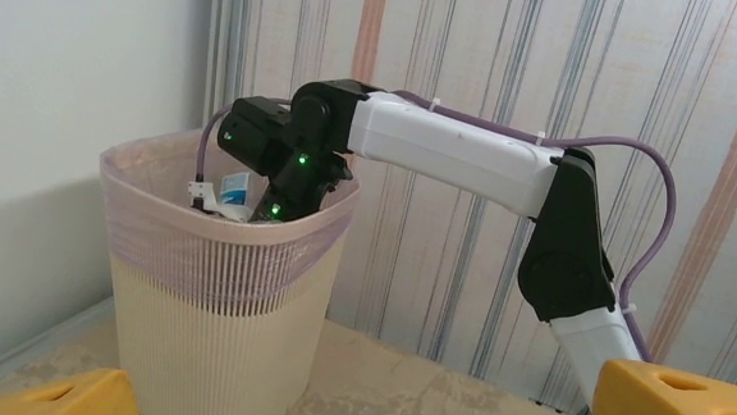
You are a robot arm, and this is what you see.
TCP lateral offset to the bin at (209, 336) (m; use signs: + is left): +0.148
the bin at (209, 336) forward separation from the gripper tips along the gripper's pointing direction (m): 0.314
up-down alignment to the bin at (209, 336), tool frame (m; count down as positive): +0.262
